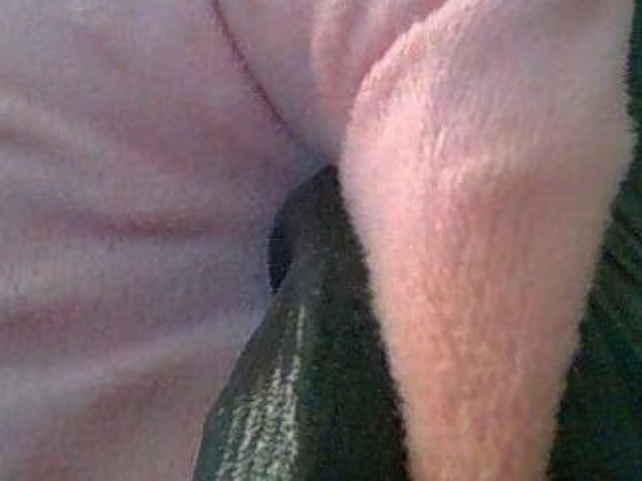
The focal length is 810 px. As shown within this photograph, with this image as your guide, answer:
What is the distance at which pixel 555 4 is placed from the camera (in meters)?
0.067

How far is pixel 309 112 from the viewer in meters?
0.097

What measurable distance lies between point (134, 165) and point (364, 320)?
0.161 ft

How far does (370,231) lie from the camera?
69 millimetres

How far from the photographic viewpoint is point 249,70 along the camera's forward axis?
0.102m

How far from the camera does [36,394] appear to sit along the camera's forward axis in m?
0.093

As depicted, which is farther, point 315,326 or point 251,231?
point 251,231

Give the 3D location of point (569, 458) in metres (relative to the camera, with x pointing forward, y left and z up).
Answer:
(0.059, -0.018, -0.015)

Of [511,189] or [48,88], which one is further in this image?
[48,88]

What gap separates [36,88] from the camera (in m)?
0.101

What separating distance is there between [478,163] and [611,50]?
0.060ft

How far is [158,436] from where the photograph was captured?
3.80 inches

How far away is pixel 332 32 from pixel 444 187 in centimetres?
3.1

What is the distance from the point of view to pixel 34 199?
9.9cm

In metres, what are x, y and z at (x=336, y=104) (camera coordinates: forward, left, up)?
(0.091, -0.002, 0.016)

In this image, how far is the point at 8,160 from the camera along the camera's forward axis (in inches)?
3.90

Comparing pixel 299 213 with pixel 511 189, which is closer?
pixel 511 189

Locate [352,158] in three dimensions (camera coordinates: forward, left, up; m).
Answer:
(0.078, -0.003, 0.008)
